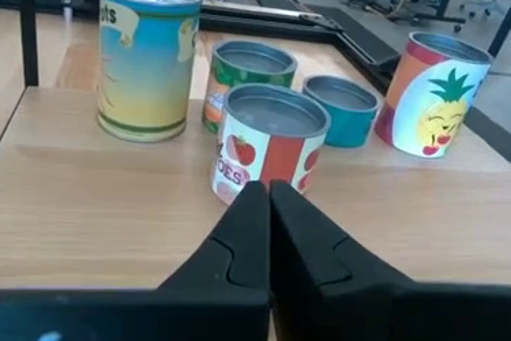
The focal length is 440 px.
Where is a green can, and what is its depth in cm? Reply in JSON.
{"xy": [245, 70], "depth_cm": 30.0}
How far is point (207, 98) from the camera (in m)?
0.34
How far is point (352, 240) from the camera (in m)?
0.07
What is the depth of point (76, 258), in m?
0.22
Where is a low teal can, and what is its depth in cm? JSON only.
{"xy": [341, 109], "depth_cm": 33.2}
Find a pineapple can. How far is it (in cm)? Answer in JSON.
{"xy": [436, 94], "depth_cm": 32.5}
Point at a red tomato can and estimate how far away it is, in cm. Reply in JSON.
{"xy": [269, 149], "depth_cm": 23.6}
